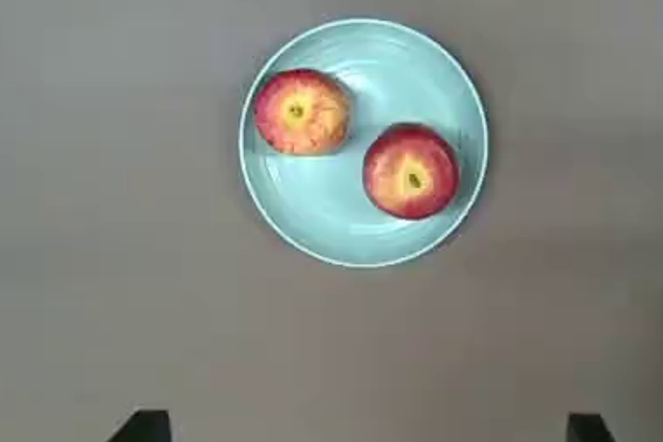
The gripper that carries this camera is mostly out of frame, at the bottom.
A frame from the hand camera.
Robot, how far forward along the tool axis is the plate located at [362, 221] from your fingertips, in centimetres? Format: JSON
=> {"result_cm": 41.4}
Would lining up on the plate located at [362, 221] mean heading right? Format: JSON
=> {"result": false}
